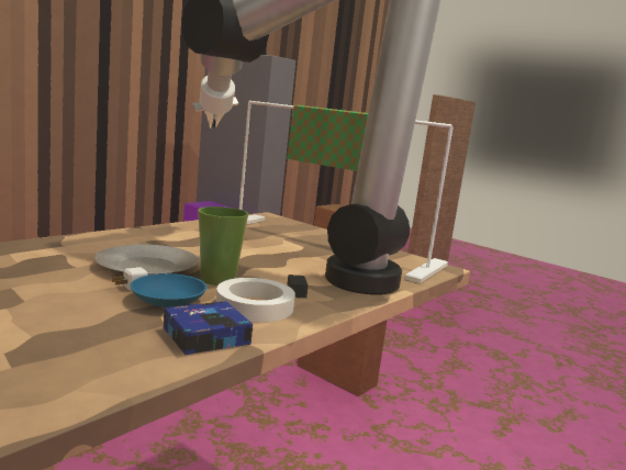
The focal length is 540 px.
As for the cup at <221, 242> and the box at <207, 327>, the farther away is the cup.
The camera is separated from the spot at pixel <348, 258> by 877 mm.
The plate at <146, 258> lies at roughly 909 mm from the camera.
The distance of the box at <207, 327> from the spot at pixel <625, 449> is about 2134 mm.
